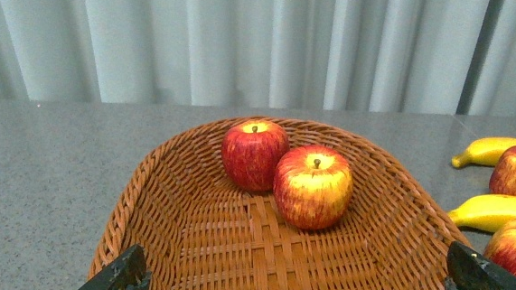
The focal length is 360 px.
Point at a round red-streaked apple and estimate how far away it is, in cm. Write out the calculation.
Position in the image: (313, 178)
Edge pixels: (313, 145), (313, 229)
Span in the image = 229 − 145 = 84 px
Physical span ≈ 7.6 cm
Depth = focal length × physical span ÷ span in the image = 360 × 7.6 ÷ 84 = 32.6 cm
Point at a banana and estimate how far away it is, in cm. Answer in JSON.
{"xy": [485, 151], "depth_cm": 46.6}
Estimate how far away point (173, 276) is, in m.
0.274
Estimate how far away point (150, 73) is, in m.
0.661
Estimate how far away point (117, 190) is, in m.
0.406
